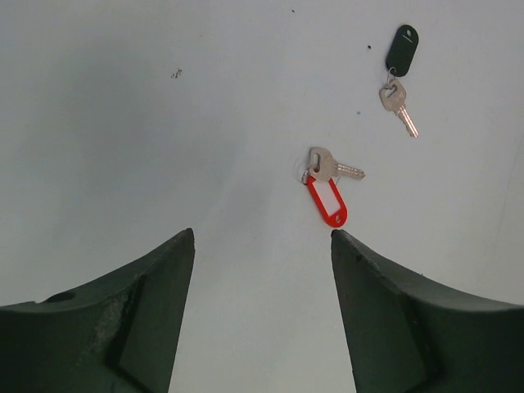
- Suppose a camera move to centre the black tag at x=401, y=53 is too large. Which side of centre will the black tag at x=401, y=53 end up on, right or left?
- Left
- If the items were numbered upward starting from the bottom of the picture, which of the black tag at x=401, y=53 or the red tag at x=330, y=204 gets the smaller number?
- The red tag
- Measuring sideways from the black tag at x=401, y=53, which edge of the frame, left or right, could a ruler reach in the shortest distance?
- Right
